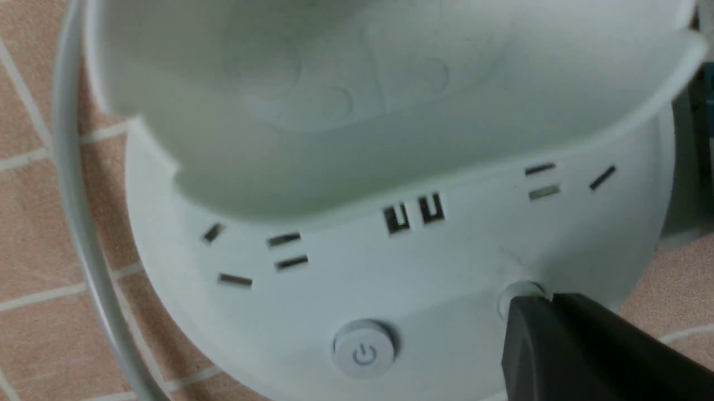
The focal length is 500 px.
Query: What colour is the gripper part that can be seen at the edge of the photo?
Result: The visible part of the gripper is black.
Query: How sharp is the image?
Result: Somewhat soft and slightly blurry
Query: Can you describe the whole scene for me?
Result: A white appliance with a rounded base and a raised, curved shell sits on a brownish tiled surface. Its base has dark markings and round buttons, one of them with a power symbol. A pale cable runs down the left side, and a dark gripper reaches in from the lower right over part of another button.
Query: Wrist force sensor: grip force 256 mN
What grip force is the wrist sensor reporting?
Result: 256 mN
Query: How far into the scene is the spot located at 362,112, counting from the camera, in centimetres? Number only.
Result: 11.6
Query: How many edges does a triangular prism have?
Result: A triangular prism has nine edges.
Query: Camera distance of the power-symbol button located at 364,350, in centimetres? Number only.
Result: 13.0
